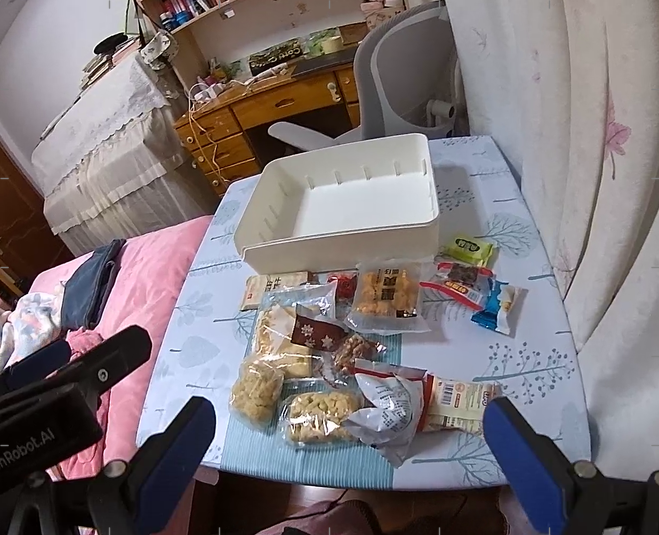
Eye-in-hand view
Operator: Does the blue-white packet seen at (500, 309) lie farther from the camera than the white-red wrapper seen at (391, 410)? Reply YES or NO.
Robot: YES
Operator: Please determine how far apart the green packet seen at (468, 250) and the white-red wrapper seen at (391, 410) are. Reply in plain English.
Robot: The real-world distance between the green packet seen at (468, 250) and the white-red wrapper seen at (391, 410) is approximately 265 millimeters.
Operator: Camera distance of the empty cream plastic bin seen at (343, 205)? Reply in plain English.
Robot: The z-distance from the camera to the empty cream plastic bin seen at (343, 205) is 617 millimeters.
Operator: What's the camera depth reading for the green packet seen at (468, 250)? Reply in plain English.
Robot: The range from the camera to the green packet seen at (468, 250) is 442 millimeters.
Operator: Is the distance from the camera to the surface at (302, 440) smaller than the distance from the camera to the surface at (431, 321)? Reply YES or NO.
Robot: YES
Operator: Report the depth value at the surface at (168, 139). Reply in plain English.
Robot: In this image, the depth of the surface at (168, 139) is roughly 1512 millimeters.
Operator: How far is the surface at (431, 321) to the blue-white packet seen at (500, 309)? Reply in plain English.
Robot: The straight-line distance between the surface at (431, 321) and the blue-white packet seen at (500, 309) is 94 millimeters.
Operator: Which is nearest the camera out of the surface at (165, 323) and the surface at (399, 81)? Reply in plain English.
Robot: Out of the surface at (165, 323) and the surface at (399, 81), closest to the camera is the surface at (399, 81).
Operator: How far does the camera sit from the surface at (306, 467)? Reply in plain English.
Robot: The photo places the surface at (306, 467) at a depth of 338 millimeters.
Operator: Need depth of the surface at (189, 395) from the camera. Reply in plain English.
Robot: The distance from the camera to the surface at (189, 395) comes out to 457 millimeters.
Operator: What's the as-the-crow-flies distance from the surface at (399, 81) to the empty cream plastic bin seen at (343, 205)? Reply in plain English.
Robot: The real-world distance between the surface at (399, 81) and the empty cream plastic bin seen at (343, 205) is approximately 336 millimeters.
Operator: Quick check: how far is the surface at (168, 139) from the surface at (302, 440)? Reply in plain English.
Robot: As the crow flies, the surface at (168, 139) to the surface at (302, 440) is 1697 millimeters.
